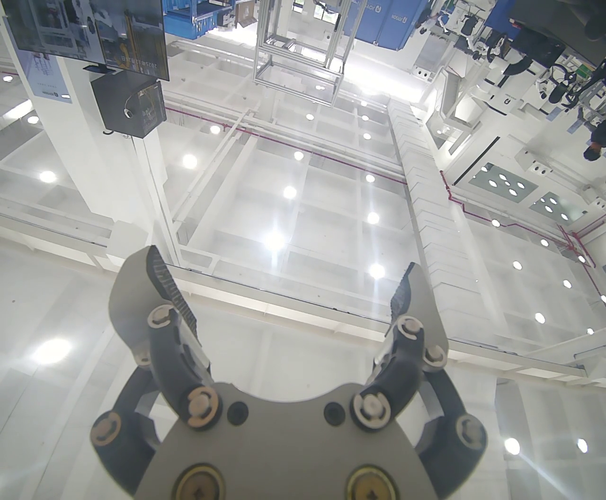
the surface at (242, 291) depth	2.66 m
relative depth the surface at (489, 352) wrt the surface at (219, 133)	-1.71 m
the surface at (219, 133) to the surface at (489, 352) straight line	5.37 m
